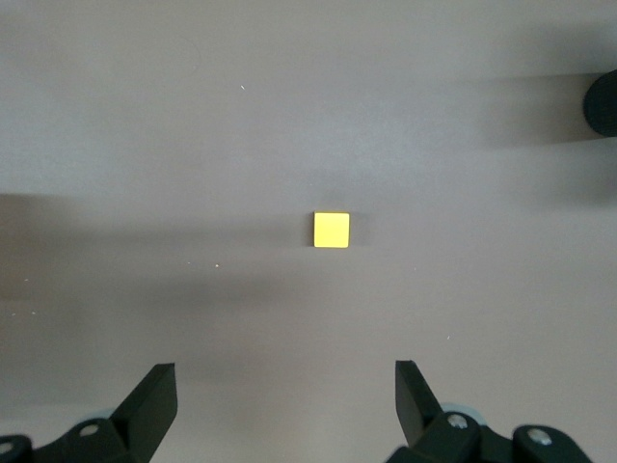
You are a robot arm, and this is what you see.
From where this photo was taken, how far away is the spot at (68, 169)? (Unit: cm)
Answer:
approximately 57 cm
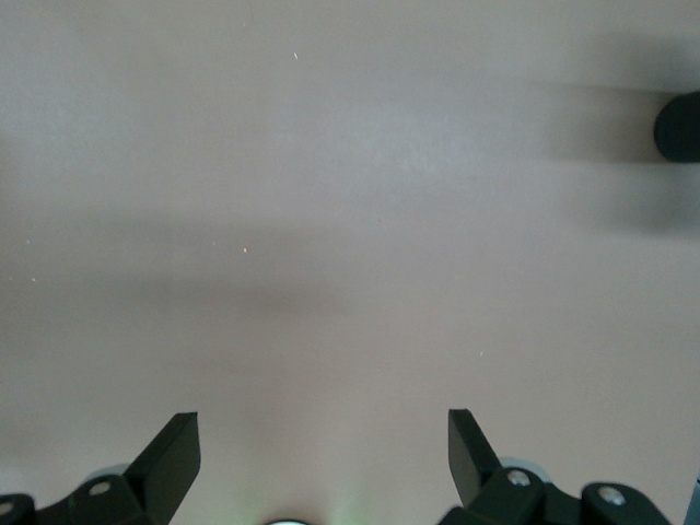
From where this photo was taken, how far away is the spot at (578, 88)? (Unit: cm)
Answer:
approximately 58 cm
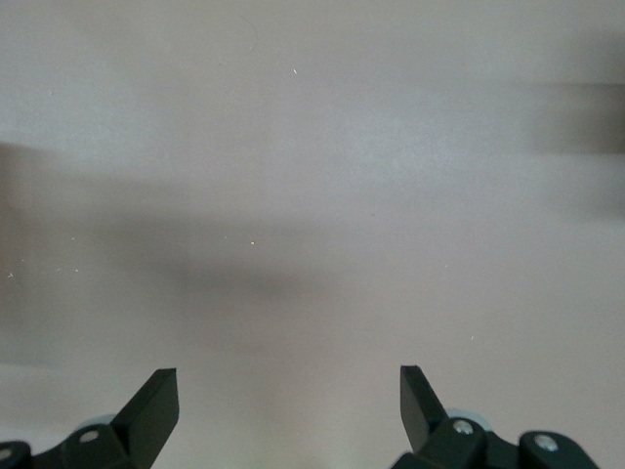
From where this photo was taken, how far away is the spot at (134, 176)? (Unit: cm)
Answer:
approximately 62 cm
